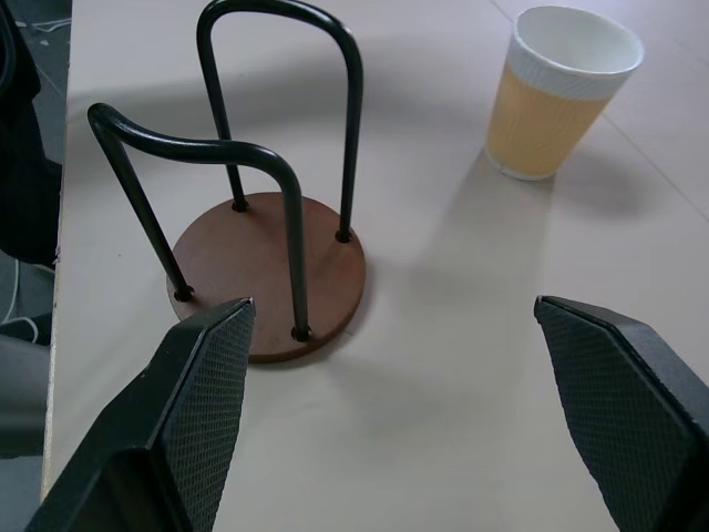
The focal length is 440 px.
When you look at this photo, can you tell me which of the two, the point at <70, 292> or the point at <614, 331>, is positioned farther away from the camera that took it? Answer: My answer is the point at <70, 292>.
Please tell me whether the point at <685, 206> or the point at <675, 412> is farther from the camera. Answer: The point at <685, 206> is deeper.
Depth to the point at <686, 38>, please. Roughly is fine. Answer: The point at <686, 38> sits about 45cm away.
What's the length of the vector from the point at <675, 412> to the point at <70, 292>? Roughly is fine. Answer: About 26cm, straight-line.
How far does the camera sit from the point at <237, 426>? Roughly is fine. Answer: 9cm from the camera.
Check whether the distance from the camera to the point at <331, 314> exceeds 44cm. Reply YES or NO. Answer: NO
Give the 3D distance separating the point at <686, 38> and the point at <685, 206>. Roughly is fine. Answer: It comes to 27cm.
